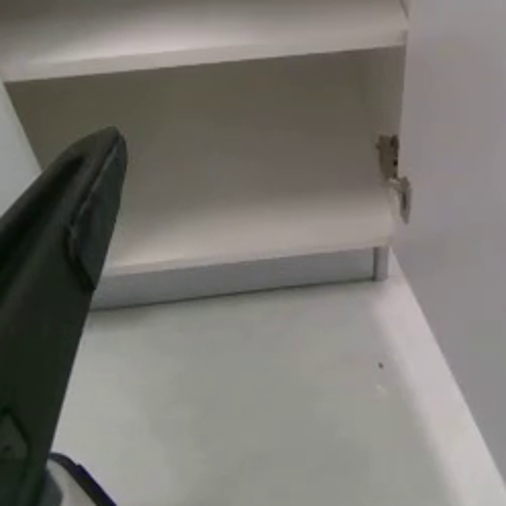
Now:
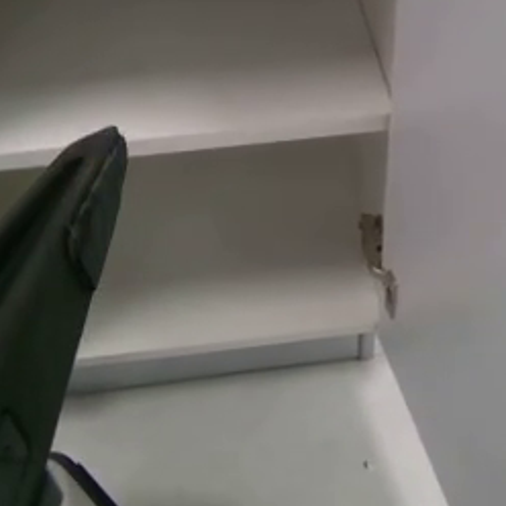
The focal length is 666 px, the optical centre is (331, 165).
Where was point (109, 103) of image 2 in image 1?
[164, 21]
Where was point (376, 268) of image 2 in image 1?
[392, 178]
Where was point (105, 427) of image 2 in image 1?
[144, 338]
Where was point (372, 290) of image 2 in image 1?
[387, 204]
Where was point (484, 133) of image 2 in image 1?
[487, 12]
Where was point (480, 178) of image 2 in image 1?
[484, 53]
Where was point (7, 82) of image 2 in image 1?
[77, 8]
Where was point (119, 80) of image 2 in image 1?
[173, 5]
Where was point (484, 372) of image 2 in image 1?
[488, 227]
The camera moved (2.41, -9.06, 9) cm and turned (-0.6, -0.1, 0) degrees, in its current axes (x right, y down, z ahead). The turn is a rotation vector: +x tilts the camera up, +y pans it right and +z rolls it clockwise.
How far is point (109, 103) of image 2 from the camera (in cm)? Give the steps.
Match in image 1: (164, 21)
Lens distortion: small
Without the rotation = (164, 21) rotated by (0.6, 0.1, 0) degrees = (165, 14)
Parallax in y = 14 - 103 = -89 px
Pixels from centre = 14 - 165 = -151 px
Depth = (focal length · move down - pixels from centre · move ahead) / parallax = (666 · (-9.06) - (-151) · 9) / (-89) = (-6033.96 - (-1359)) / (-89) = -4674.96 / (-89) = 52.5 cm
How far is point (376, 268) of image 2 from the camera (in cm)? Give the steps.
Match in image 1: (392, 178)
Lens distortion: small
Without the rotation = (392, 178) rotated by (0.6, 0.1, 0) degrees = (393, 171)
Parallax in y = 171 - 268 = -97 px
Pixels from centre = 171 - 165 = 6 px
Depth = (focal length · move down - pixels from centre · move ahead) / parallax = (666 · (-9.06) - 6 · 9) / (-97) = (-6033.96 - 54) / (-97) = -6087.96 / (-97) = 62.8 cm
